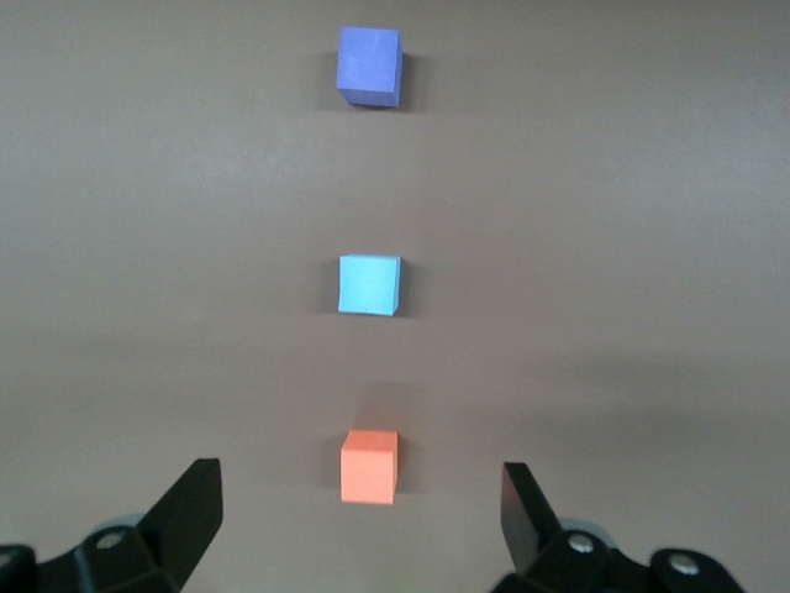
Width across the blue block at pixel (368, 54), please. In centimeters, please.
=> Probably around 6.3 cm.
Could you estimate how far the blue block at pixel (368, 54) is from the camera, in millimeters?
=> Approximately 484 mm.
